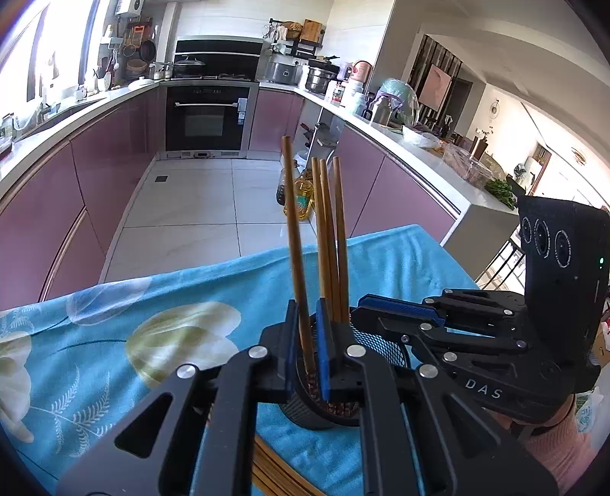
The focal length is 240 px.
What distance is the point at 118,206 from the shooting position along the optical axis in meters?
1.07

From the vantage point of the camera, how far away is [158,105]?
1473 mm

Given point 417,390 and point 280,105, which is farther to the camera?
point 280,105

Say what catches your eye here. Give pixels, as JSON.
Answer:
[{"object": "blue floral cloth", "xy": [114, 343]}, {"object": "black wire-mesh cylindrical holder", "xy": [324, 405]}]

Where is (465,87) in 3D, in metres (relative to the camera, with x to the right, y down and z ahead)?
(2.818, -2.829, 2.715)

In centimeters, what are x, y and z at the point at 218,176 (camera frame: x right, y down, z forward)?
(-75.8, -59.4, 185.0)

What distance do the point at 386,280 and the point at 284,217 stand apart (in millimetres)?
1359

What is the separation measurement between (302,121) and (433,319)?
6.637 ft

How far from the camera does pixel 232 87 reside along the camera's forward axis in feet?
5.36

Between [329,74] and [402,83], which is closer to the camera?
[402,83]

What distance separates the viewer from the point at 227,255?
4.172ft

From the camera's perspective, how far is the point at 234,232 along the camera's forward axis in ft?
4.65

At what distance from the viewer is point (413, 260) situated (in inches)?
15.73

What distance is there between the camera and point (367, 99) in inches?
46.11

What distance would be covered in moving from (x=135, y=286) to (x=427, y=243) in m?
0.52

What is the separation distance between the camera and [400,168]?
2.575ft

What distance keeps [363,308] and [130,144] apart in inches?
69.28

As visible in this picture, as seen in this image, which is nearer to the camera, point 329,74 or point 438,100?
point 329,74
